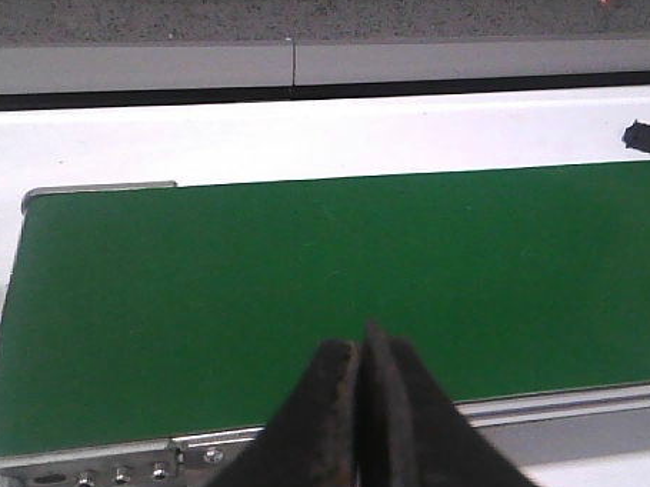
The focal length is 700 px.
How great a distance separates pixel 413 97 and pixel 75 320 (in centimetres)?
34.3

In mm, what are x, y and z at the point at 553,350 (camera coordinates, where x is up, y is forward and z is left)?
(-51, 328, -108)

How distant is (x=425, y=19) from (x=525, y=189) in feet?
0.60

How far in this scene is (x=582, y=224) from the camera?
384mm

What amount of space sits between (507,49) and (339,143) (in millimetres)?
162

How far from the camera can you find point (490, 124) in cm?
55.3

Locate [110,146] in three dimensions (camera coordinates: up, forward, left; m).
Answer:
(0.070, 0.514, 0.154)

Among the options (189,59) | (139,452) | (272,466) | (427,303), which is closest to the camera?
(272,466)

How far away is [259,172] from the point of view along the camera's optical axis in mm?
503

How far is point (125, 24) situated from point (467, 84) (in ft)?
0.90

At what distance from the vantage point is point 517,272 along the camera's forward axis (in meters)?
0.36

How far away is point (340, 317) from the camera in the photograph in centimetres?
33.6

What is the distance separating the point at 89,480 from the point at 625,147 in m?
0.45

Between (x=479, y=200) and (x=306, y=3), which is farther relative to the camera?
(x=306, y=3)

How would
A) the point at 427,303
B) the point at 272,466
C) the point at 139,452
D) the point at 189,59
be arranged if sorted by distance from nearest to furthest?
the point at 272,466 → the point at 139,452 → the point at 427,303 → the point at 189,59

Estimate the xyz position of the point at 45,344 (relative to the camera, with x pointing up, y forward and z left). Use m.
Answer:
(-0.045, 0.320, 0.123)

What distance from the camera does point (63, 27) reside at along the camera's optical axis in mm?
491

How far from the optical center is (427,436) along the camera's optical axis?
8.5 cm

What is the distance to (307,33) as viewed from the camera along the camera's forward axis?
0.52 metres

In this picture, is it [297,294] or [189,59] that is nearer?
[297,294]

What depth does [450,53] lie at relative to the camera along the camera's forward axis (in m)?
0.55

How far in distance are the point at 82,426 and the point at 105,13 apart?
0.31 metres

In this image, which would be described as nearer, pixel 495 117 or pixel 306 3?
pixel 306 3
